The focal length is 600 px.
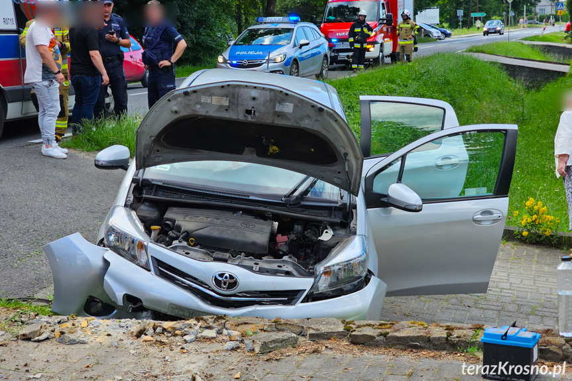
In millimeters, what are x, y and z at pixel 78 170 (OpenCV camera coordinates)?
(-2901, -278, 8430)

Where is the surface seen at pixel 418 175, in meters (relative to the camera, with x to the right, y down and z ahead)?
(1.13, -0.13, 5.16)

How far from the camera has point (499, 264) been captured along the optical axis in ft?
22.7

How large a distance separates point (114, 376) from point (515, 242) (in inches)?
240

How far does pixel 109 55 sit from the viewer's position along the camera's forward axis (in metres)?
9.33

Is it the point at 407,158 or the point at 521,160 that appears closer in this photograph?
the point at 407,158

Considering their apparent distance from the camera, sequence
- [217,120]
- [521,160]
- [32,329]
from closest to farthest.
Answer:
[32,329] < [217,120] < [521,160]

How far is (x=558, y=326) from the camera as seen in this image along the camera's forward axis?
512 centimetres

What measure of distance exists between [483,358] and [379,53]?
20406 mm

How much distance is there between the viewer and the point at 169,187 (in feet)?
15.0

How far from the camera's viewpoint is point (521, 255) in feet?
24.0

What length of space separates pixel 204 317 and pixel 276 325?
1.48 feet

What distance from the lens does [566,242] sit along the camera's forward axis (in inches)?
300

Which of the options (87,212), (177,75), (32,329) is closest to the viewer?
(32,329)

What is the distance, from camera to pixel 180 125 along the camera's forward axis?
174 inches

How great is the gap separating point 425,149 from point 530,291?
80.2 inches

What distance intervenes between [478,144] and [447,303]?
157 centimetres

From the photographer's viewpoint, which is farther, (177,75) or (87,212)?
(177,75)

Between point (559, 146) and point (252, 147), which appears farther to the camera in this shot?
point (559, 146)

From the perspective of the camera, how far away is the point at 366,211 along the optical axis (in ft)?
15.4

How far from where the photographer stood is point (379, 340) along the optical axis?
3678 millimetres

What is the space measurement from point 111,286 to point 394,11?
79.5 feet

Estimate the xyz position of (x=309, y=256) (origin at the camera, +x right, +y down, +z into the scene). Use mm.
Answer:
(170, 481, 4414)
